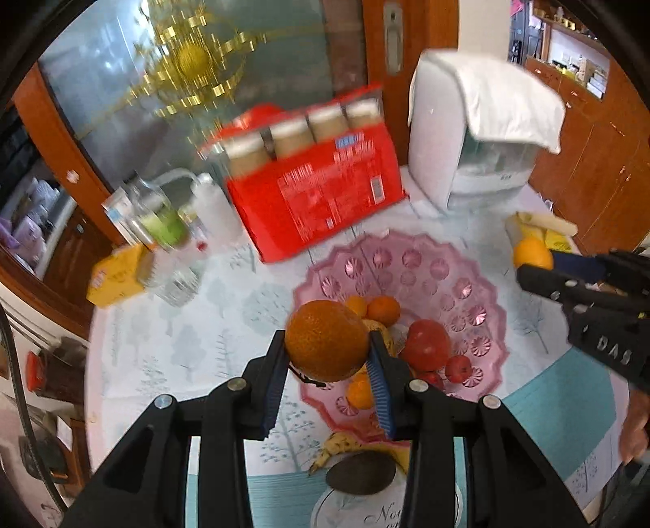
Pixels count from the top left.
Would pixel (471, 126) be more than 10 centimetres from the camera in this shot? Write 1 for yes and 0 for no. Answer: 1
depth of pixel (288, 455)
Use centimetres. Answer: 26.2 centimetres.
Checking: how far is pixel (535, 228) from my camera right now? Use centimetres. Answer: 32.4 centimetres.
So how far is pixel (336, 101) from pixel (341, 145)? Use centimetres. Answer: 8.4 centimetres.
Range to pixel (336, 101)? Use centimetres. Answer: 32.4 centimetres.
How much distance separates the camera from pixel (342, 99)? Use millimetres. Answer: 325 millimetres.
